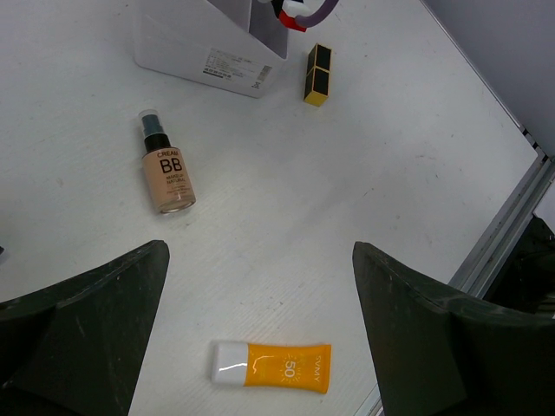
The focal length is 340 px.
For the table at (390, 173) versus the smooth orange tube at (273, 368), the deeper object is the table.
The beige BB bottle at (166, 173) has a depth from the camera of 29.8 centimetres.
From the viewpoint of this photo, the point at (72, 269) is 28.2 centimetres away.
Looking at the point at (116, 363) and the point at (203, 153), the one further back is the point at (203, 153).
